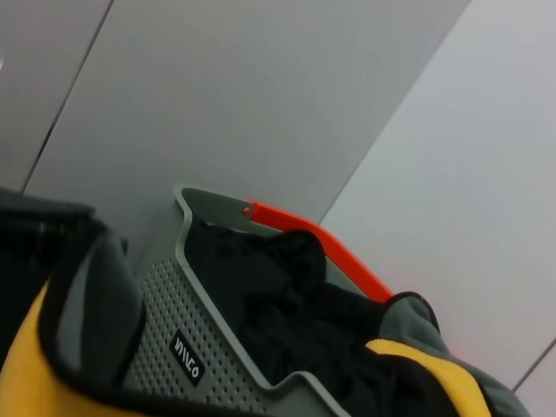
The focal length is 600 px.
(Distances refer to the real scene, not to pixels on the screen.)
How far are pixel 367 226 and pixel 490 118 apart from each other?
0.22m

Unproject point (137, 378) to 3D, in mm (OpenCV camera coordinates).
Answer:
(-138, 168, 604)

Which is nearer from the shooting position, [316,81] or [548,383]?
[548,383]

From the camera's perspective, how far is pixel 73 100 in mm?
710

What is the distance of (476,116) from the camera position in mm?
738

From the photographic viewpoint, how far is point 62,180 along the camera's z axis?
75.5 centimetres

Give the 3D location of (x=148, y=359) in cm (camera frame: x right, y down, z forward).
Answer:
(-12.6, 14.8, 59.6)

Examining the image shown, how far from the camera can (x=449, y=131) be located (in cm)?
76.9

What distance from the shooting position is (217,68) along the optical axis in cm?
74.3

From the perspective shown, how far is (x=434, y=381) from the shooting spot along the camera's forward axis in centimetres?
51.0

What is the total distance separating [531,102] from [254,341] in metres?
0.42

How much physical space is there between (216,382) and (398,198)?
396 millimetres

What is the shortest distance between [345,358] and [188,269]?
16.7 centimetres

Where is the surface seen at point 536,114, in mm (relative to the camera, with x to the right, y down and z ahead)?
(290, -105, 671)

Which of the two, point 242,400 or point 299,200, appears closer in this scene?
point 242,400

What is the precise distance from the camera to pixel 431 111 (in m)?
0.80

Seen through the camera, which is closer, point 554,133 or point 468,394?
point 468,394

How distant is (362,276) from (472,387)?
255 millimetres

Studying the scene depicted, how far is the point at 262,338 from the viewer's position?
21.04 inches

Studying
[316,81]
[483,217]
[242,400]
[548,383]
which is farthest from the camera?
[316,81]

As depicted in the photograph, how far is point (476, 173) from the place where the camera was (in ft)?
2.34

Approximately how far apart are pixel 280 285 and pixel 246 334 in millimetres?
108

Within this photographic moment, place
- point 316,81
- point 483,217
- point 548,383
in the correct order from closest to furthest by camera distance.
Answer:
point 548,383 → point 483,217 → point 316,81
